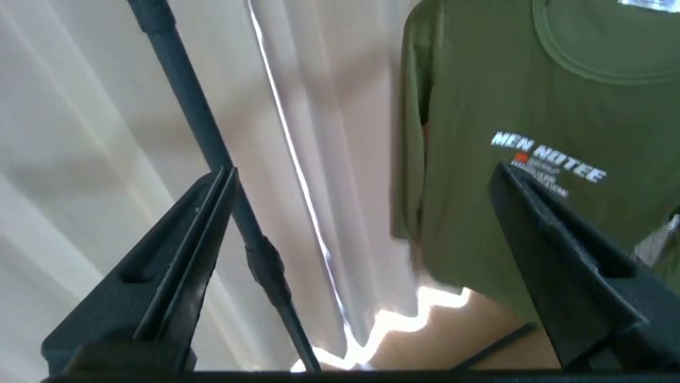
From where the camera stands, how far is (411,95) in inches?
18.08

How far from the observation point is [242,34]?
0.359 m

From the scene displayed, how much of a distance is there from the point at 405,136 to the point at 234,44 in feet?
0.854

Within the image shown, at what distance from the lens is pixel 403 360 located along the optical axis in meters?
0.961

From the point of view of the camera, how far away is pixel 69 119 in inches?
13.83

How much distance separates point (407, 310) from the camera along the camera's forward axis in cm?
80.7

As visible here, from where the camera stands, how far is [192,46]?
1.175 ft

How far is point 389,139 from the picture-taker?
1.664ft

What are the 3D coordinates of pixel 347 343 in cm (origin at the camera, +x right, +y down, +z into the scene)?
(2.6, 35.8, 81.6)

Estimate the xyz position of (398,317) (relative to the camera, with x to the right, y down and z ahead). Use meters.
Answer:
(0.148, 0.301, 0.827)

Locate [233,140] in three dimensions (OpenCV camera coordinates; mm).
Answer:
(-129, -63, 431)

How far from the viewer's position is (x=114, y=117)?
14.37 inches

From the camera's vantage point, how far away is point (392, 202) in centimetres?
58.0
